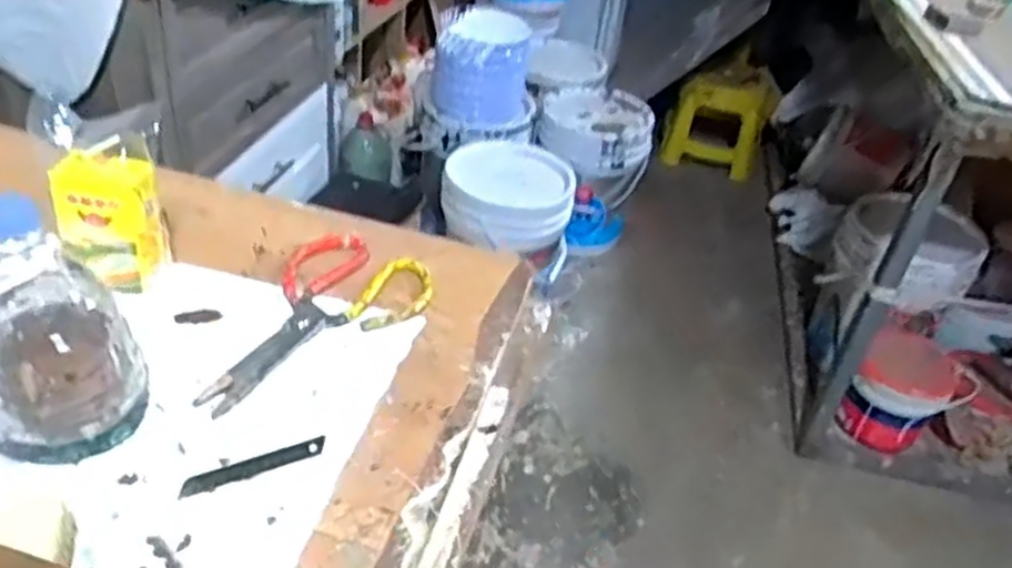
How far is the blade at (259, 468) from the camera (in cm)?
55.5
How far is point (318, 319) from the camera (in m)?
0.665
